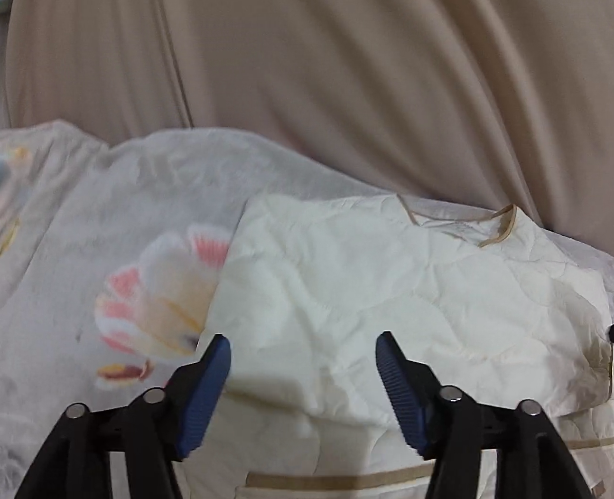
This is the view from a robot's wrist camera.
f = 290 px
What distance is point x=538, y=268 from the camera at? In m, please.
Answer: Point x=538, y=268 sits about 0.267 meters away.
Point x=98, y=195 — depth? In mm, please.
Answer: 329 millimeters from the camera.
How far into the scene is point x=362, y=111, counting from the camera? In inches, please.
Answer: 13.7 inches, roughly.
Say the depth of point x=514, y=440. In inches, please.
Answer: About 2.0 inches.
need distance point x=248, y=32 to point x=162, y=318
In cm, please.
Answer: Straight line: 35.3 centimeters.
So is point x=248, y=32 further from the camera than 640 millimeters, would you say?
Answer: No
